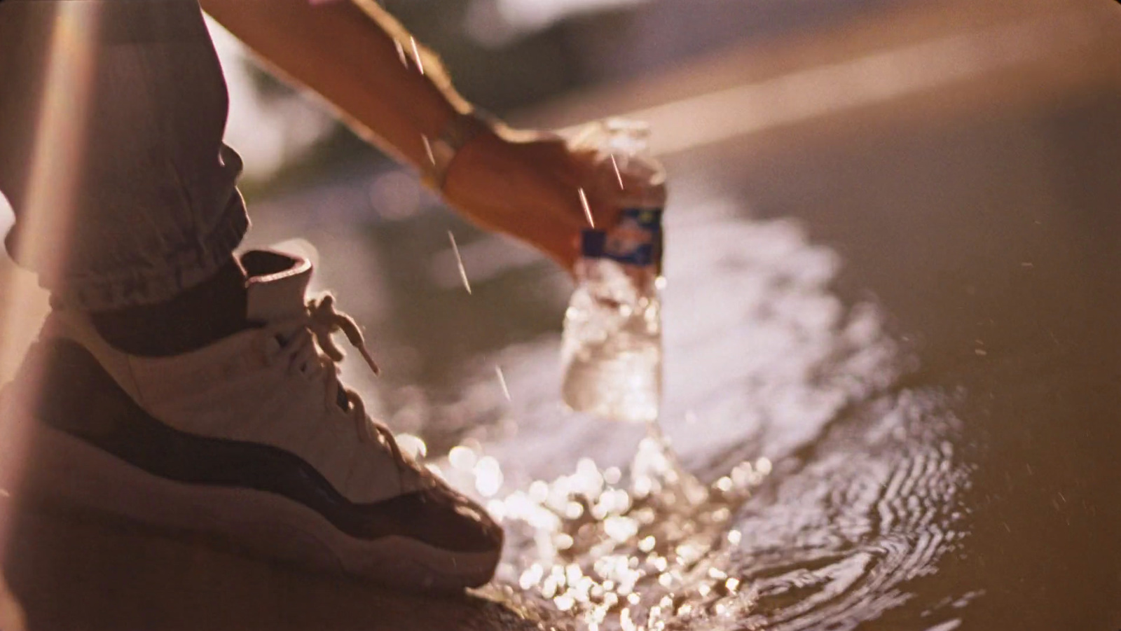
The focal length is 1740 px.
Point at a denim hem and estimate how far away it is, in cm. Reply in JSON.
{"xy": [158, 274], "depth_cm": 92.7}
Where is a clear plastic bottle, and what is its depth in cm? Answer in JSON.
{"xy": [618, 287], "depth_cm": 123.8}
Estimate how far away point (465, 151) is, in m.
1.075
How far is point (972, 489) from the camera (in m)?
1.037
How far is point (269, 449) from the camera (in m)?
0.953
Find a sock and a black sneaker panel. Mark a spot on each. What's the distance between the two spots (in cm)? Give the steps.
Sock: pixel (181, 317), depth ~ 93.4 cm
Black sneaker panel: pixel (240, 461), depth ~ 94.9 cm
Difference across the image ~ 8.4 cm
Depth difference = 94.9 - 93.4 = 1.5 cm
Distance = sqrt(difference across the image**2 + depth difference**2) = sqrt(8.4**2 + 1.5**2) = 8.5 cm
